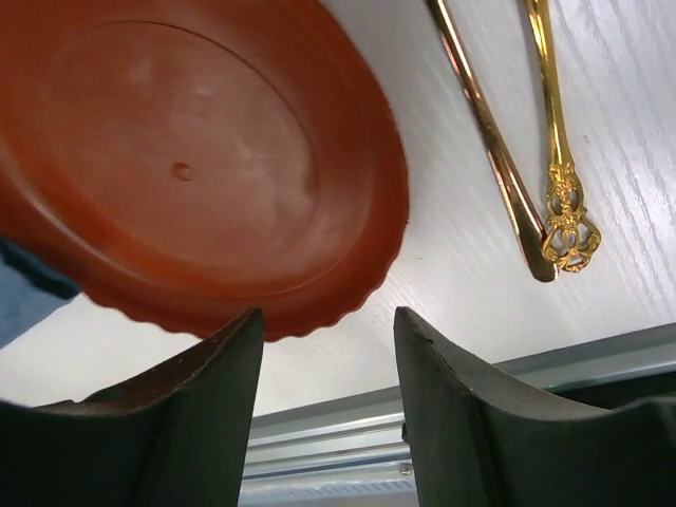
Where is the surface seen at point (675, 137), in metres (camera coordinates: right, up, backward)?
(0.105, 0.037, -0.127)

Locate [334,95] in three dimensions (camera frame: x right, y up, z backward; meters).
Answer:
(-0.001, 0.052, -0.132)

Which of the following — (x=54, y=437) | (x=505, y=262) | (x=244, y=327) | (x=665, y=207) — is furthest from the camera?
(x=505, y=262)

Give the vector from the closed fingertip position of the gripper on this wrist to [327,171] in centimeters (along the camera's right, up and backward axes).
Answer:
(0.0, 5.2, -0.3)

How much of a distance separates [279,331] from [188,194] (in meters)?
0.076

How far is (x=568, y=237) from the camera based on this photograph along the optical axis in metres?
0.157

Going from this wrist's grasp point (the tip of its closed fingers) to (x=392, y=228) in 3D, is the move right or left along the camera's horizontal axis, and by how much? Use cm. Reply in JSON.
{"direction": "right", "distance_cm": 2.5}

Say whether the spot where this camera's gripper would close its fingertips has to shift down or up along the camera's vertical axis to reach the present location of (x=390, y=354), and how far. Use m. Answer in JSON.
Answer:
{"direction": "down", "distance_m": 0.034}

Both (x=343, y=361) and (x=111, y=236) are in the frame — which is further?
(x=343, y=361)

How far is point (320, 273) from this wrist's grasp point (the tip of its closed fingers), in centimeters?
4.1

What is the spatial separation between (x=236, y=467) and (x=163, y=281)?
0.124 metres

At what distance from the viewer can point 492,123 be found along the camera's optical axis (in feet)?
0.427

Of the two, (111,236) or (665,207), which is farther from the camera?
(111,236)

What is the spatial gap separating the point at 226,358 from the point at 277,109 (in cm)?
8.4

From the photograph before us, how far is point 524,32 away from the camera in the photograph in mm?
113

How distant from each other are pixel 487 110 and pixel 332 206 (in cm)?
6.5

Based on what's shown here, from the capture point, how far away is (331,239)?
17.5 cm

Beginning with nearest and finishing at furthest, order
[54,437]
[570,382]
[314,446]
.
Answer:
1. [54,437]
2. [570,382]
3. [314,446]

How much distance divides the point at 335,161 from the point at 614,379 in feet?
0.643

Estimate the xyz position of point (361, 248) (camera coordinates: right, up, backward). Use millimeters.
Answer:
(10, 3, -172)

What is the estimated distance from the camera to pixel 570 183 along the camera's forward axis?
14.0cm

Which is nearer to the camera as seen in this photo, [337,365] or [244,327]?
[244,327]

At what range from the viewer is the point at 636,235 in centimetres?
15.4

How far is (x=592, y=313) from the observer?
187mm

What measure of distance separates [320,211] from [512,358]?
0.442 ft

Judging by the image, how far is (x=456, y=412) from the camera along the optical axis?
7.6 cm

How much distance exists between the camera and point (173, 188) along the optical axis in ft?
0.546
